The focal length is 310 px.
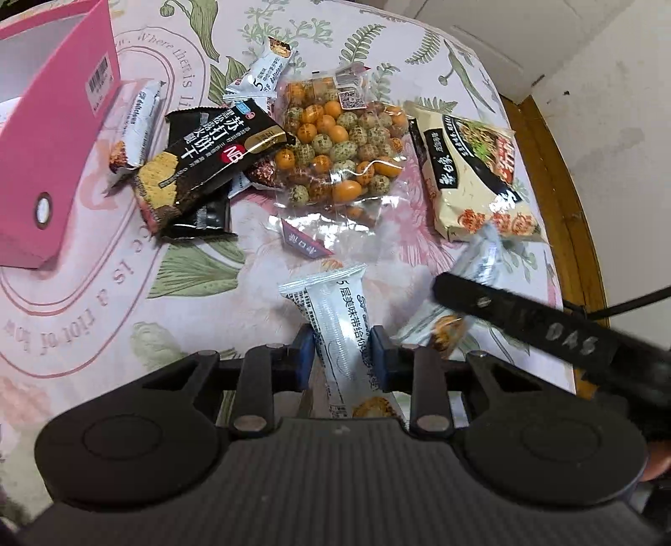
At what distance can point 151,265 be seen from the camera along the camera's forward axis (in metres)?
0.195

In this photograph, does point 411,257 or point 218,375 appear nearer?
point 218,375

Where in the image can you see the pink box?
[46, 168]

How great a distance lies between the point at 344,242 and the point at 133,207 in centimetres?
17.0

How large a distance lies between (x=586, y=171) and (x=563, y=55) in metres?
0.646

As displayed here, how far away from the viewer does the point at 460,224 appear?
271 millimetres

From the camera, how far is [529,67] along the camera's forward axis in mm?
1199

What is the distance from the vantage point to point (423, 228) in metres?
0.282

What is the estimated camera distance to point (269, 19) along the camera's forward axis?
32.3 cm

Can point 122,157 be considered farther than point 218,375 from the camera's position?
Yes

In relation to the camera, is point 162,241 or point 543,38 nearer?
point 162,241

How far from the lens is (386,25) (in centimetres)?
40.9

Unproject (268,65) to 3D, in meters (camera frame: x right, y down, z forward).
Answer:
(-0.067, -0.186, 0.256)

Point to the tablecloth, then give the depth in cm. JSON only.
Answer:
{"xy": [105, 303], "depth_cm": 17.5}

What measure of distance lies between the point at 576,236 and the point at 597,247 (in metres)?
0.127

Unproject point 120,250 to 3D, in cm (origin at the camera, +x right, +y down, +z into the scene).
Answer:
(-15.9, -0.6, 18.9)

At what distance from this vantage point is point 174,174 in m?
0.193

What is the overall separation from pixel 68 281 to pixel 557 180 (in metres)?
1.778

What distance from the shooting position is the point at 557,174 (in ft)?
4.201
